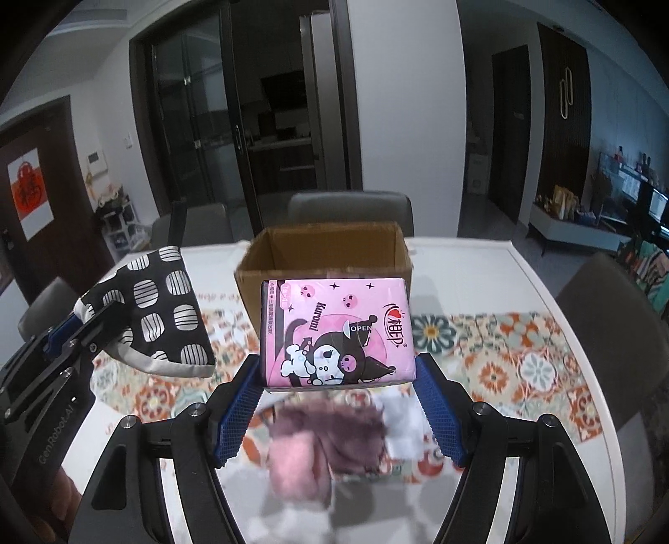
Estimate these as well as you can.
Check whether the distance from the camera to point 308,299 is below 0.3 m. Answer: yep
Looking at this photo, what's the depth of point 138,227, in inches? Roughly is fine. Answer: 61 in from the camera.
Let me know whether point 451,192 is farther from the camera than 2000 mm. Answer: nope
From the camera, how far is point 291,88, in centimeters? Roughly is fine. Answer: It's roughly 259 cm from the lens.
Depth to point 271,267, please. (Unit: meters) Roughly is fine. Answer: The camera is 0.46 m from point 271,267.
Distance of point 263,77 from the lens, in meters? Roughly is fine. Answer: Close to 2.47 m.
